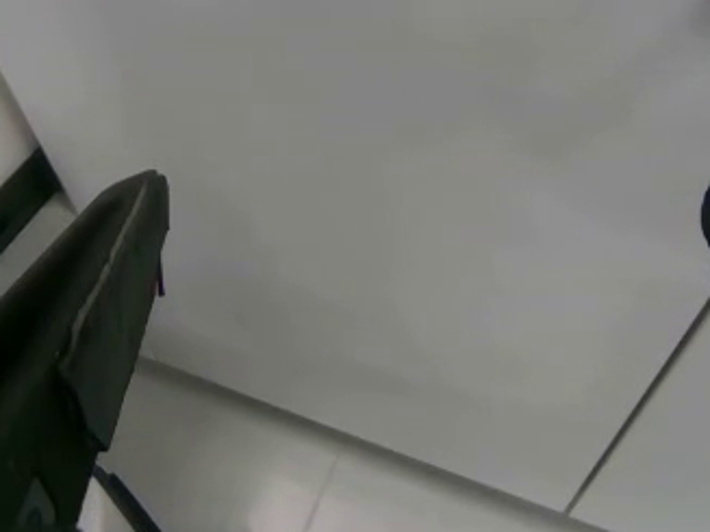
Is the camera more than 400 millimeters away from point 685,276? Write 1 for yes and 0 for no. 0
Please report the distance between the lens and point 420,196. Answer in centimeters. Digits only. 34.6
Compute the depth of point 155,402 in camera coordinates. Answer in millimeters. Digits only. 775
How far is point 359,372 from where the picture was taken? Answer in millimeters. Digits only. 540
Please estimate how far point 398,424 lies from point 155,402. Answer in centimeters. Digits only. 30.6
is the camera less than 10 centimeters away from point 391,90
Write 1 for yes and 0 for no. 0
